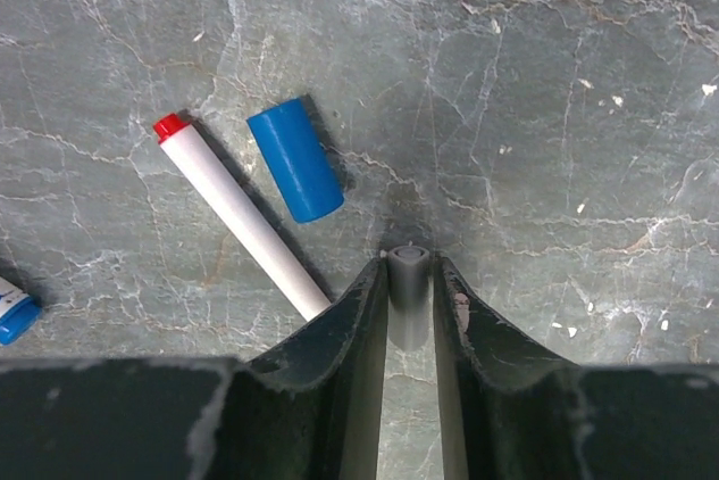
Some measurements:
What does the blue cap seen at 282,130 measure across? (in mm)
15 millimeters
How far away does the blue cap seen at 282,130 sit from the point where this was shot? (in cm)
12.4 centimeters
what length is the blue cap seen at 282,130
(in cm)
3.0 centimeters
